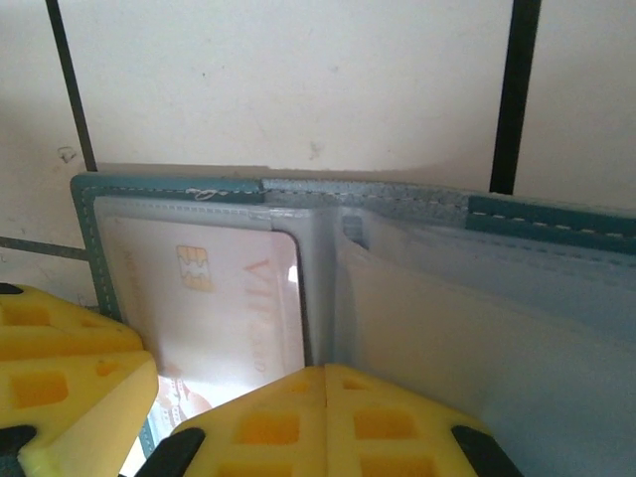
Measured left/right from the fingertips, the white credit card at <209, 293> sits 2.8 centimeters to the left.
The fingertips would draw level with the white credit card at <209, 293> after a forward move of 1.1 centimeters.
